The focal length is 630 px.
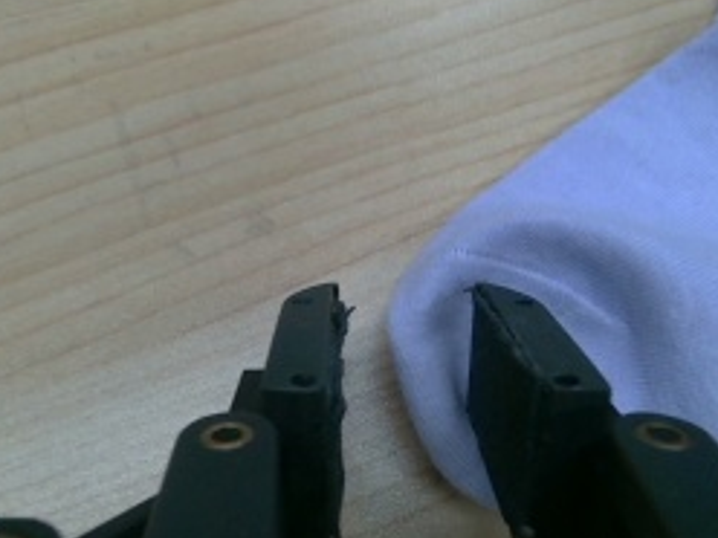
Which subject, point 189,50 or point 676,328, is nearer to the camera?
point 676,328

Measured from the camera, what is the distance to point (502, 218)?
0.325 ft

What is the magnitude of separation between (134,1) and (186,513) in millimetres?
132

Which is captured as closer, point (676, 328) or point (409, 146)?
point (676, 328)

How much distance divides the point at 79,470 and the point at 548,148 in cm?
11.3

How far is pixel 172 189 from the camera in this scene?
0.130 meters

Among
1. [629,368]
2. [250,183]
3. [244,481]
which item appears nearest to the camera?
[244,481]

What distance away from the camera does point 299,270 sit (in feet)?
0.408

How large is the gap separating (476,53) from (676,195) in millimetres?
55

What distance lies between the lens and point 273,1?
15.3 centimetres

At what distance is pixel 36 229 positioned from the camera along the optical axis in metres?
0.124

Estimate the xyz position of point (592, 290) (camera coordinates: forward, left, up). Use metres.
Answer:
(0.097, -0.036, -0.003)

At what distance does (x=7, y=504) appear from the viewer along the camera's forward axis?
4.01 inches

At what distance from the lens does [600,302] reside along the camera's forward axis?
0.097 meters

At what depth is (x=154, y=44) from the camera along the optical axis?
0.477 ft

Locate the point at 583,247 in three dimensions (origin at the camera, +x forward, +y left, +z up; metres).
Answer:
(0.096, -0.034, 0.003)

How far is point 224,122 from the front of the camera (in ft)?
0.452

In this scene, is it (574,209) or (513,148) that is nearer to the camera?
(574,209)

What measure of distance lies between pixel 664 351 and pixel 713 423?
13 millimetres

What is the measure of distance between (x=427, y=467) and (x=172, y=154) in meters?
0.082

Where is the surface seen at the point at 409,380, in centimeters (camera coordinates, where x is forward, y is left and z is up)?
(9.2, -0.7, -1.6)

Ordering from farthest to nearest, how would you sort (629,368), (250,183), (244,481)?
(250,183) → (629,368) → (244,481)

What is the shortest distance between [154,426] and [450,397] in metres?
0.053
